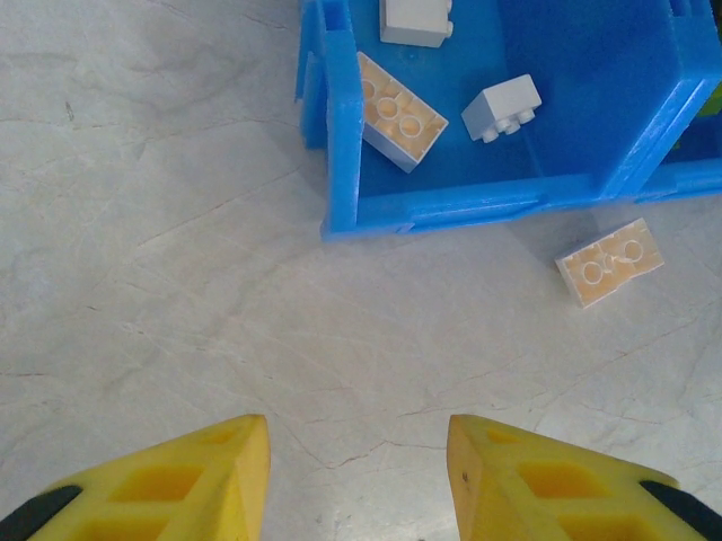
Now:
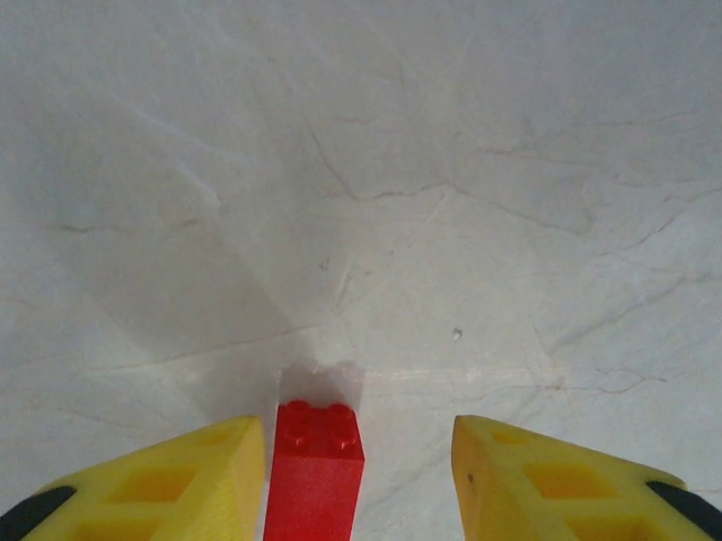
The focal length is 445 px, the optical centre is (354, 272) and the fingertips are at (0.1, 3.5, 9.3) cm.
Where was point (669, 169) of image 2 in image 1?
[524, 392]
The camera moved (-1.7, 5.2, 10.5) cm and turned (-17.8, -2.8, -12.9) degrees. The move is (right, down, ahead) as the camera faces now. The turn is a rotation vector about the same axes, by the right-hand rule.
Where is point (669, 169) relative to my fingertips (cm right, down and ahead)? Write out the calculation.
Match in image 1: (524, 392)
Lens distortion: small
Without the rotation = (524, 392) rotated by (17.8, 2.8, 12.9) degrees = (526, 289)
Parallax in x = 526 − 669 = -143 px
Pixels from centre = 526 − 354 = 172 px
Depth = (focal length × move right − pixels from centre × move ahead) / parallax = (445 × (-1.7) − 172 × 10.5) / (-143) = (-756.5 − 1806) / (-143) = -2562.5 / (-143) = 17.9 cm
Right of the camera ≈ 12.8 cm
Down from the camera ≈ -4.2 cm
Offset = (right, down, depth) − fingertips = (12.8, -4.2, 17.9) − (0.1, 3.5, 9.3) = (12.7, -7.7, 8.6) cm
Is that point where the fingertips would close? no
